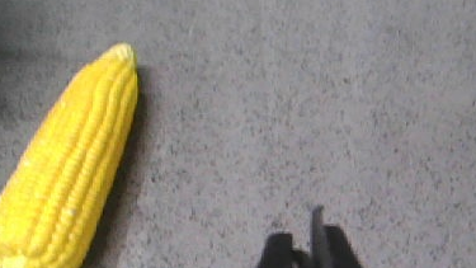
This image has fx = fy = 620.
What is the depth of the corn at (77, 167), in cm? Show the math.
Real size ~ 4.8 cm
Edge pixels: (28, 147), (111, 181)
Size in pixels = sqrt((111 - 28)**2 + (181 - 147)**2) = 90 px
Distance = focal length * real size / size in pixels = 620 * 4.8 / 90 = 33.1 cm
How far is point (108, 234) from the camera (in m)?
0.353
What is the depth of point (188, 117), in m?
0.421
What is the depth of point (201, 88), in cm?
44.3
